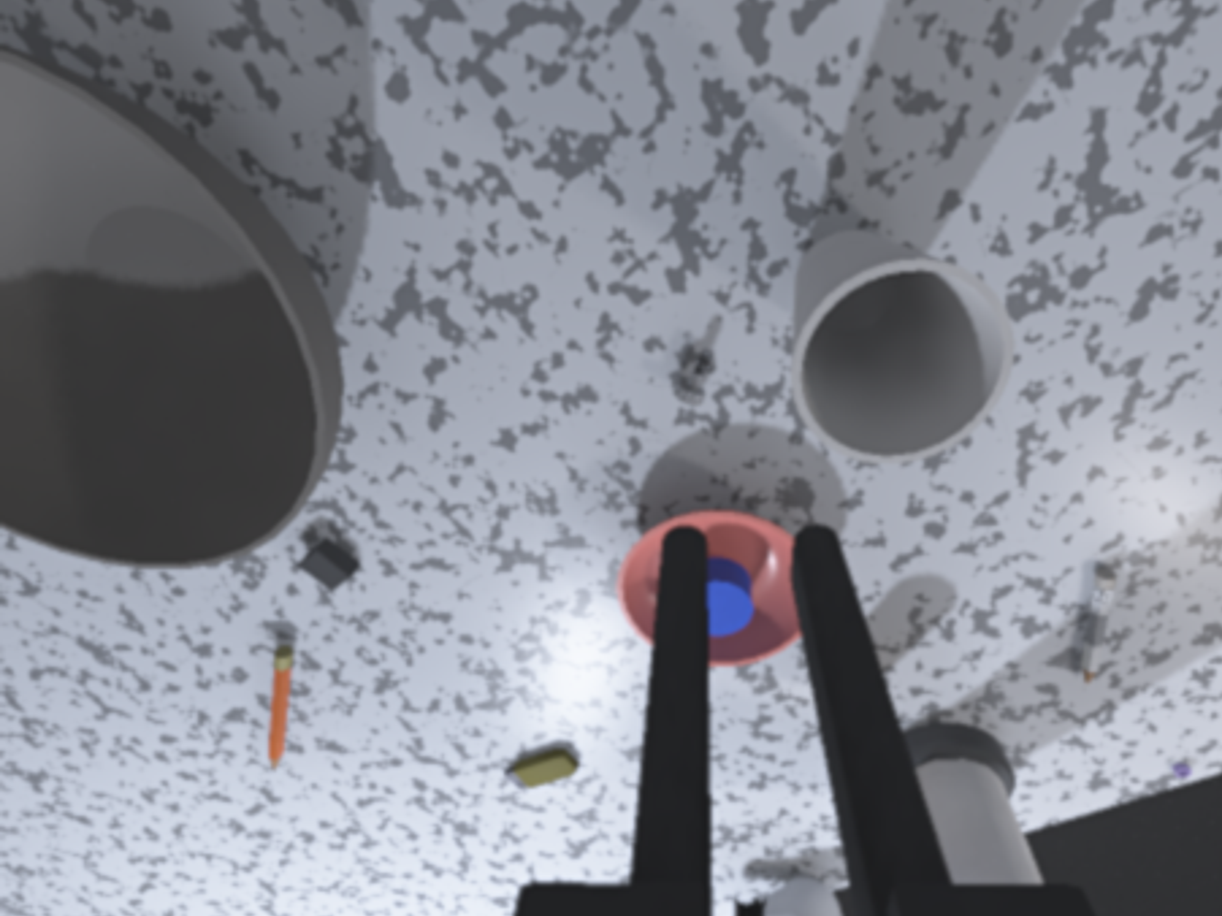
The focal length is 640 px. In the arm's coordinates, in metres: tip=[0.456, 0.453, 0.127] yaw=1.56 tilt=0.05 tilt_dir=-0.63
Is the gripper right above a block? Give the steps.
Block: pixel (329, 565)
Where the gripper would land: (736, 323)
Error right in the picture ≈ -0.223 m
Error up in the picture ≈ -0.132 m
Picture right, in the arm's axes = (cos(yaw), sin(yaw)) = (cos(1.56), sin(1.56)) = (0.011, 1.000)
Picture up, in the arm's axes = (-sin(yaw), cos(yaw)) = (-1.000, 0.011)
Move = error right * picture right + error up * picture up = -0.223 * (0.011, 1.000) + (-0.132) * (-1.000, 0.011) = (0.130, -0.224) m
Goal = tip + move = (0.456, 0.453) + (0.130, -0.224) = (0.586, 0.229) m
Length of the move = sqrt(0.130^2 + (-0.224)^2) = 0.259 m
Lined up (within 0.02 m)? 0.259 >= 0.02, so no
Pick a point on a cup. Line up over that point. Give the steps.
Cup: pixel (895, 348)
Where the gripper would land: (736, 323)
Error right in the picture ≈ 0.063 m
Error up in the picture ≈ 0.001 m
Picture right, in the arm's axes = (cos(yaw), sin(yaw)) = (cos(1.56), sin(1.56)) = (0.011, 1.000)
Picture up, in the arm's axes = (-sin(yaw), cos(yaw)) = (-1.000, 0.011)
Move = error right * picture right + error up * picture up = 0.063 * (0.011, 1.000) + 0.001 * (-1.000, 0.011) = (0.000, 0.063) m
Goal = tip + move = (0.456, 0.453) + (0.000, 0.063) = (0.456, 0.516) m
Length of the move = sqrt(0.000^2 + 0.063^2) = 0.063 m
Lined up before the move (within 0.02 m)? 0.063 >= 0.02, so no
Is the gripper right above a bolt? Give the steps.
Bolt: pixel (694, 383)
Where the gripper would land: (736, 323)
Error right in the picture ≈ -0.019 m
Error up in the picture ≈ -0.024 m
Picture right, in the arm's axes = (cos(yaw), sin(yaw)) = (cos(1.56), sin(1.56)) = (0.011, 1.000)
Picture up, in the arm's axes = (-sin(yaw), cos(yaw)) = (-1.000, 0.011)
Move = error right * picture right + error up * picture up = -0.019 * (0.011, 1.000) + (-0.024) * (-1.000, 0.011) = (0.024, -0.019) m
Goal = tip + move = (0.456, 0.453) + (0.024, -0.019) = (0.480, 0.434) m
Length of the move = sqrt(0.024^2 + (-0.019)^2) = 0.031 m
Lined up (within 0.02 m)? 0.031 >= 0.02, so no
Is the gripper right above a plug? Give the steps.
Plug: pixel (543, 768)
Where the gripper would land: (736, 323)
Error right in the picture ≈ -0.129 m
Error up in the picture ≈ -0.312 m
Picture right, in the arm's axes = (cos(yaw), sin(yaw)) = (cos(1.56), sin(1.56)) = (0.011, 1.000)
Picture up, in the arm's axes = (-sin(yaw), cos(yaw)) = (-1.000, 0.011)
Move = error right * picture right + error up * picture up = -0.129 * (0.011, 1.000) + (-0.312) * (-1.000, 0.011) = (0.311, -0.132) m
Goal = tip + move = (0.456, 0.453) + (0.311, -0.132) = (0.767, 0.321) m
Length of the move = sqrt(0.311^2 + (-0.132)^2) = 0.338 m
Lined up (within 0.02 m)? 0.338 >= 0.02, so no
